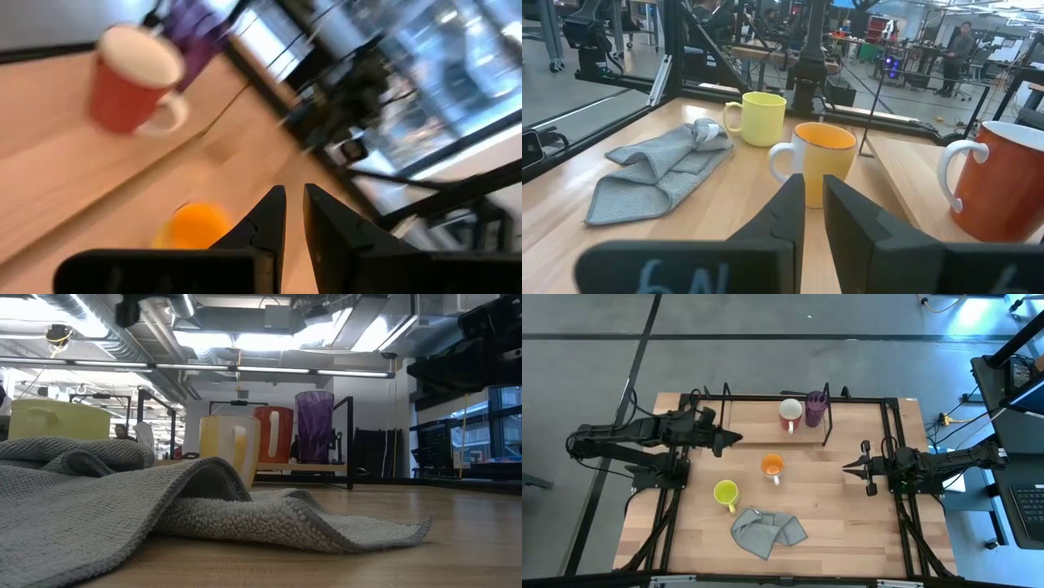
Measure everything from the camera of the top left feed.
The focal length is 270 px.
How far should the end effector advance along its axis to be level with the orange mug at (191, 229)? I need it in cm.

Around 20.9 cm forward.

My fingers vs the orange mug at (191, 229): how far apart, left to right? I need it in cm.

Approximately 11.0 cm to the left.

